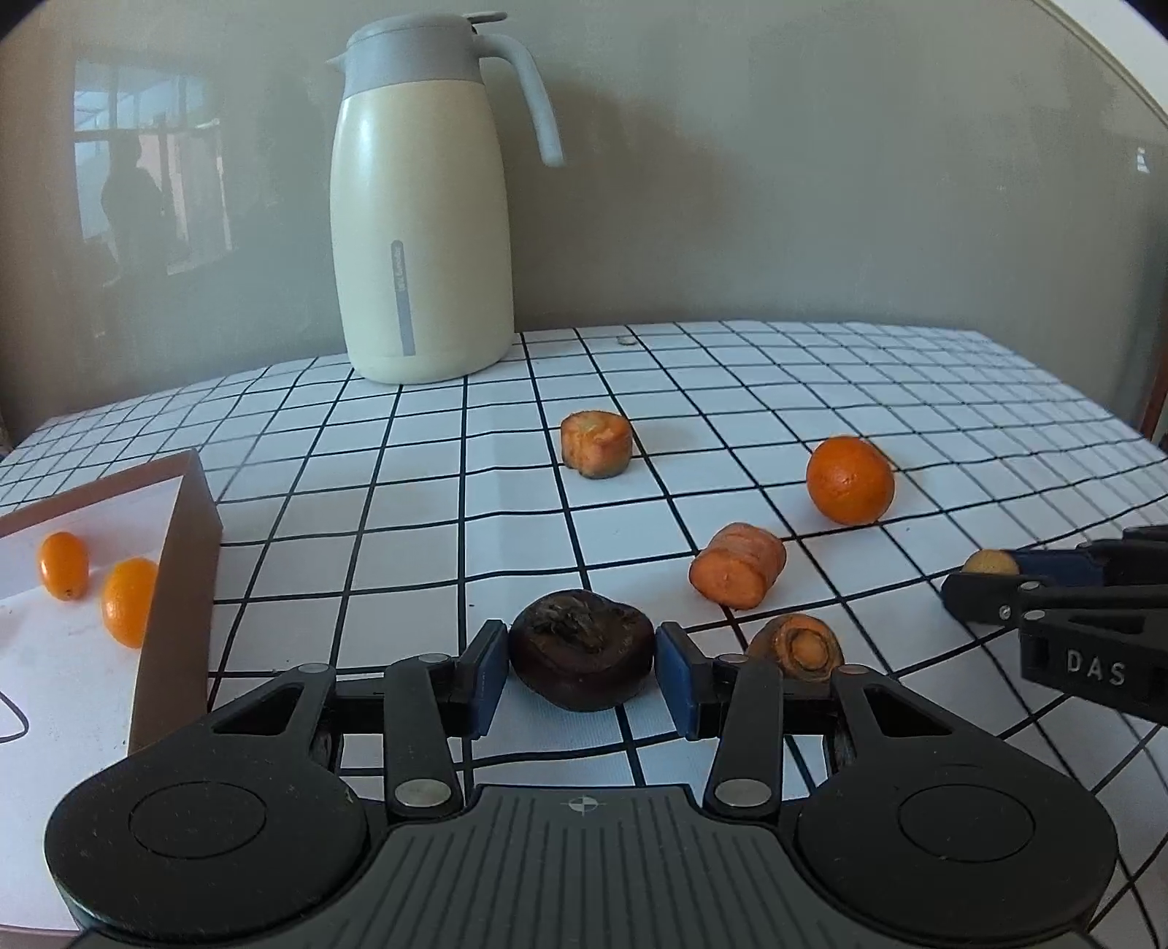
Measured across, the dark brown fruit at (577, 647) comes to 0.039 meters.
Depth comparison of the orange at (849, 476) and the dark brown fruit at (577, 647): the farther is the orange.
The estimated depth of the cream thermos jug from the camera is 0.301 meters.
